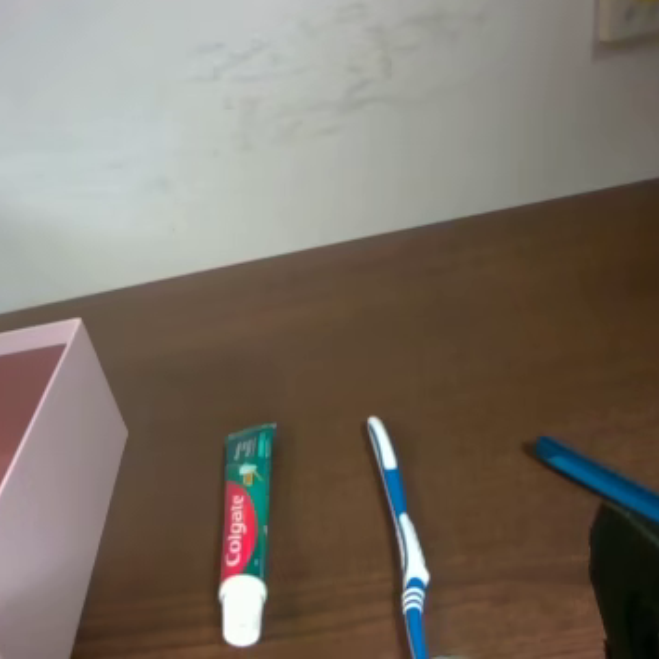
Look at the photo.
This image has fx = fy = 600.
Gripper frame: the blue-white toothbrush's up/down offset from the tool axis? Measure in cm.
13.5 cm down.

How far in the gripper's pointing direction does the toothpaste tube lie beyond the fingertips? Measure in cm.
About 22.4 cm.

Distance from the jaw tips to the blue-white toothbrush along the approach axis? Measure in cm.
About 12.1 cm.

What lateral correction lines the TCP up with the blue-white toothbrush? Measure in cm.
6.3 cm right.

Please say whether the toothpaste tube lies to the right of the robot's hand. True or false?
False.

